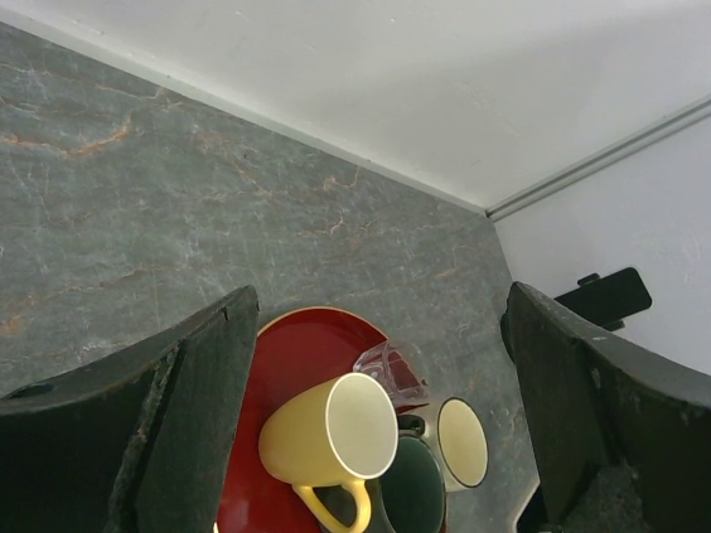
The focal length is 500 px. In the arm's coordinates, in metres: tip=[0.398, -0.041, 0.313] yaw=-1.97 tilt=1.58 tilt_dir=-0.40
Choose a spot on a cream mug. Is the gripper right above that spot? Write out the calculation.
Cream mug: pixel (332, 437)
Where the gripper would land: (47, 476)
Gap right in the picture ≈ 0.150 m
Gap up in the picture ≈ 0.035 m
Picture right, in the arm's axes = (cos(yaw), sin(yaw)) = (cos(-1.97), sin(-1.97)) = (-0.389, -0.921)
Picture up, in the arm's axes = (-sin(yaw), cos(yaw)) = (0.921, -0.389)
Move = gap right · picture right + gap up · picture up = 0.150 · (-0.389, -0.921) + 0.035 · (0.921, -0.389) = (-0.026, -0.152) m
New position = tip + move = (0.398, -0.041) + (-0.026, -0.152) = (0.372, -0.193) m
Distance to move = √((-0.026)² + (-0.152)²) = 0.154 m
Lined up (within 0.02 m)? 0.154 ≥ 0.02, so no
